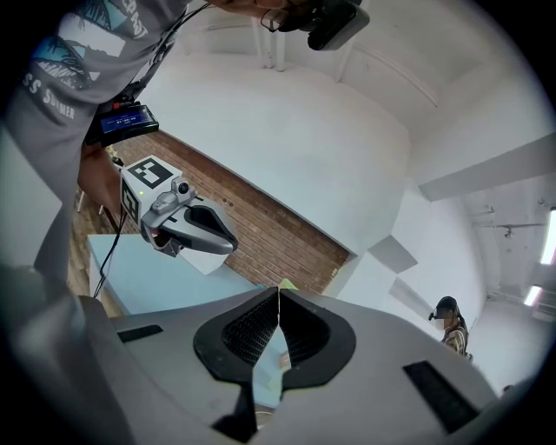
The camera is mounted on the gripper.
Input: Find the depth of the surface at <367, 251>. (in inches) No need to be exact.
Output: 33 inches from the camera.
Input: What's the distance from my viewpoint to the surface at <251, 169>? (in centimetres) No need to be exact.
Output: 93 centimetres or so.
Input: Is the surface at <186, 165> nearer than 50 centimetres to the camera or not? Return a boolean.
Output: False
